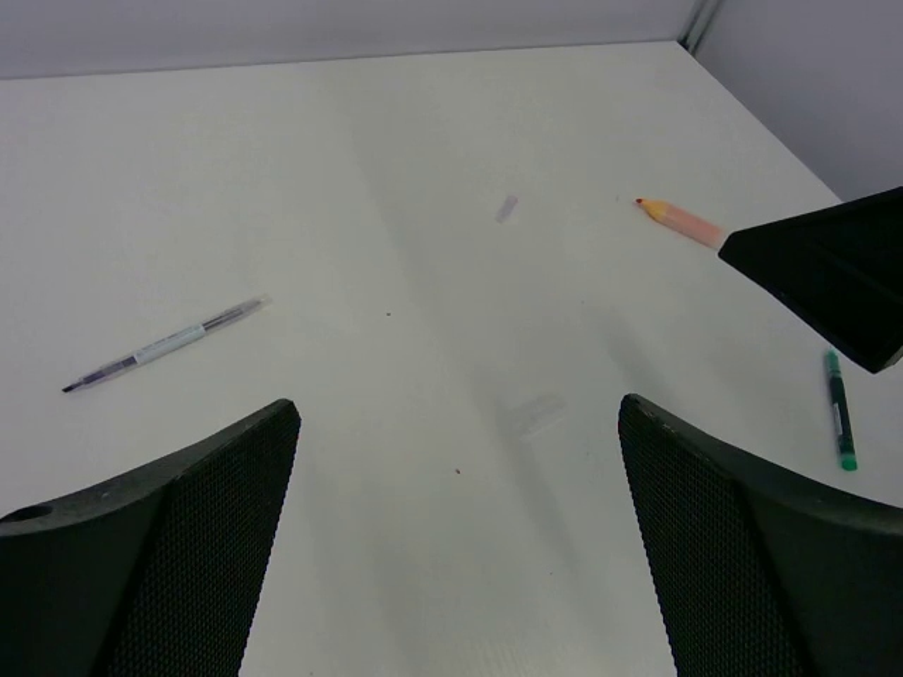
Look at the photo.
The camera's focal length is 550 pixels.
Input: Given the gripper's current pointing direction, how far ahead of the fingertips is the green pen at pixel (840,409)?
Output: 16.4cm
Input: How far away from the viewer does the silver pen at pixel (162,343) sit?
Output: 38.3cm
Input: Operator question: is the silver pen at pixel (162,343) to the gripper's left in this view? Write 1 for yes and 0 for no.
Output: 1
